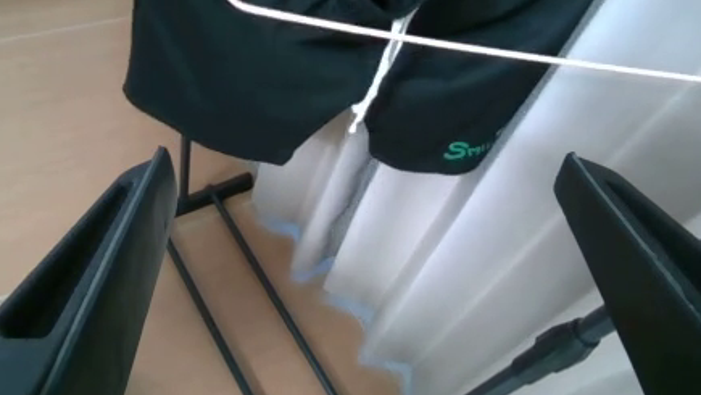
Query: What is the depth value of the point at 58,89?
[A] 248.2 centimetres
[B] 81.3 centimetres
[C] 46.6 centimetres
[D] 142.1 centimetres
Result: [D]
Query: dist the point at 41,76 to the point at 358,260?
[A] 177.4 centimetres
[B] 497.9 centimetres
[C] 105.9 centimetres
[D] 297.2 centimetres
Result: [C]
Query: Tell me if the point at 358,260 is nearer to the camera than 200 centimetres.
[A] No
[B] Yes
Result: [B]
